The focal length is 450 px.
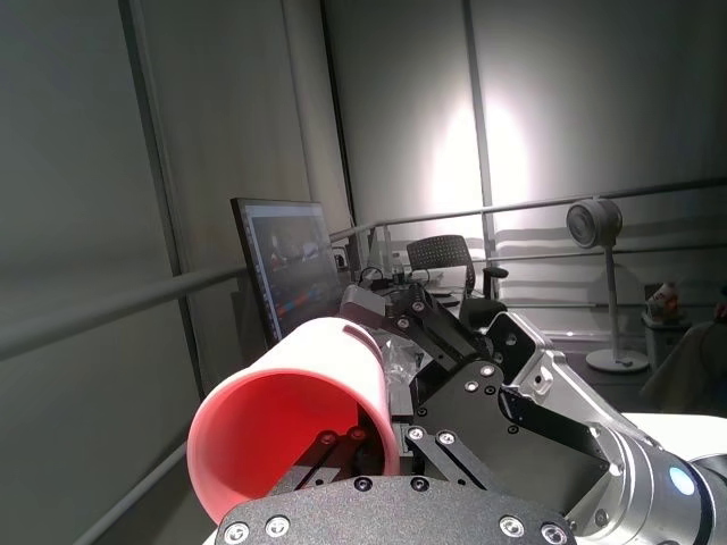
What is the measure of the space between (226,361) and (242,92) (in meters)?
1.104

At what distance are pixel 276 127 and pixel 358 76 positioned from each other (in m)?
1.202

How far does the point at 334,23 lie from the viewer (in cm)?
306.4

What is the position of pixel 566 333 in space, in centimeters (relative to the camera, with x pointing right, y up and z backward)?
(139.1, -41.5, -298.5)

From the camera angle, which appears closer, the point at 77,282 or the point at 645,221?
the point at 77,282

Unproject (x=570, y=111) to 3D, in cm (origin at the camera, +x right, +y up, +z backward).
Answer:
(128.9, 97.6, -269.7)

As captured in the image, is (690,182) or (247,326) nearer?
(247,326)

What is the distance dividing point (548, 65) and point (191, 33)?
2.130 metres

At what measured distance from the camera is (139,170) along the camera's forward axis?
1.204 m

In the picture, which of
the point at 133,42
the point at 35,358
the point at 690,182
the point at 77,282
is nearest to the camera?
the point at 35,358

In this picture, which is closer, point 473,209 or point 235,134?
point 235,134

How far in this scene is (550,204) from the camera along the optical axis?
2.838 meters

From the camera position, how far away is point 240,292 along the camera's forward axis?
4.448 ft

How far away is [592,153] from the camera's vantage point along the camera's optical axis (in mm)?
2708

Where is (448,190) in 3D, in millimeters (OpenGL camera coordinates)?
(606, 559, -3053)

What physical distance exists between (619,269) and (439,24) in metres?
1.943

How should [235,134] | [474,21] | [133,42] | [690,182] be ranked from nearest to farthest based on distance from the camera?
[133,42], [235,134], [690,182], [474,21]

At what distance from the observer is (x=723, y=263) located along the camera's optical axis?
2.593 metres

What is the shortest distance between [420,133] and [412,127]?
6.8cm

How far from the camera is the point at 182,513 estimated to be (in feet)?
4.028

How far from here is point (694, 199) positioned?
101.62 inches

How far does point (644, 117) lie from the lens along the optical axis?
2.575 metres

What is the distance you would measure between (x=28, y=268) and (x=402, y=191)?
8.344 ft
